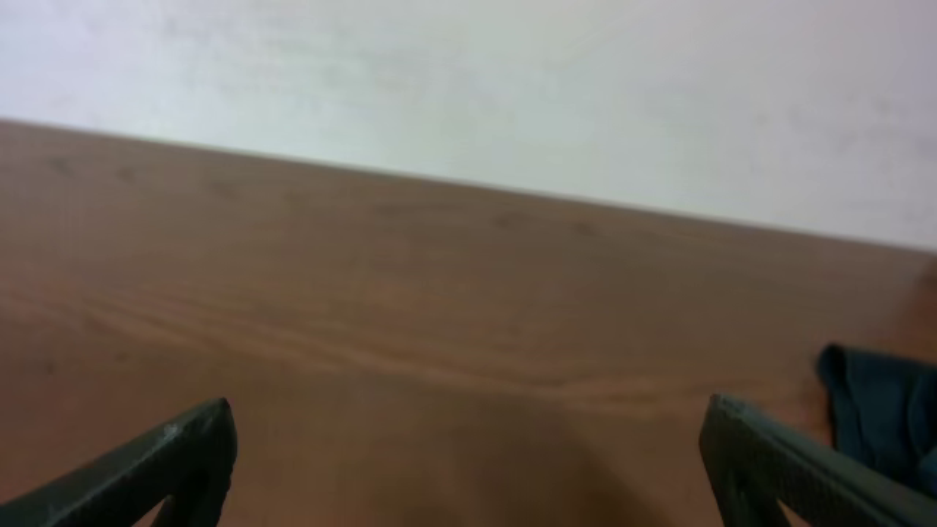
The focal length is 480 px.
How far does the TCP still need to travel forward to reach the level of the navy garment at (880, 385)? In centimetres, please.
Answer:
19.8 centimetres
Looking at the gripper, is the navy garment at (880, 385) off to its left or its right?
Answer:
Right
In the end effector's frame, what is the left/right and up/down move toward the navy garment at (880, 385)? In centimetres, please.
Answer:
29.5 centimetres right, 14.8 centimetres down
